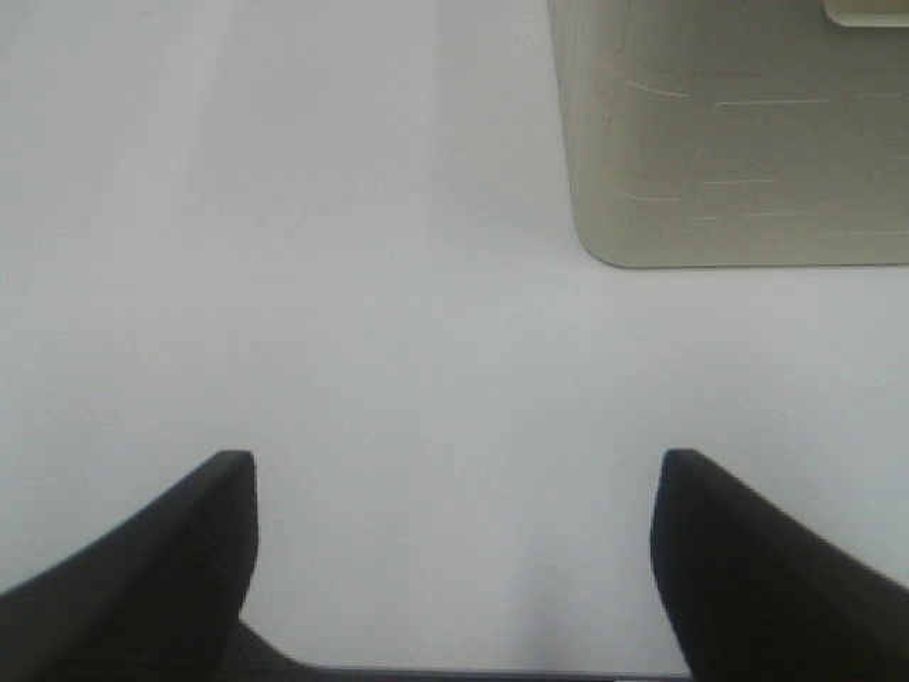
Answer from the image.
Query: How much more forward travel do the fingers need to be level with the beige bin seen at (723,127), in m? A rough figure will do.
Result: approx. 0.22m
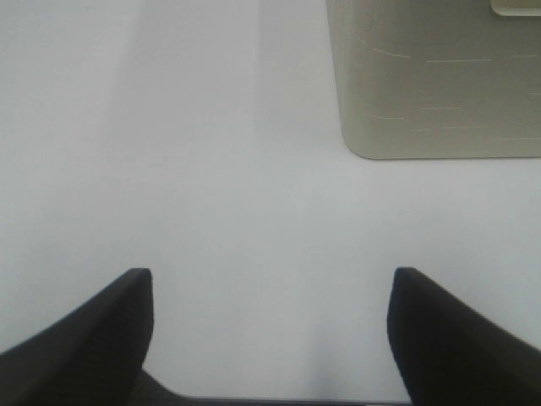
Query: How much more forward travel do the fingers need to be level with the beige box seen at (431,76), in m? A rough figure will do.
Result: approx. 0.22m
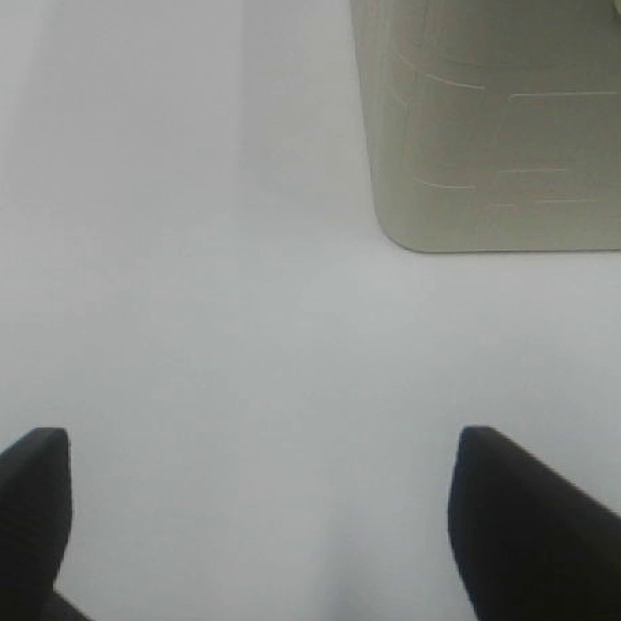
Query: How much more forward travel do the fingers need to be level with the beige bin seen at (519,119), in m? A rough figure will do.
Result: approx. 0.22m
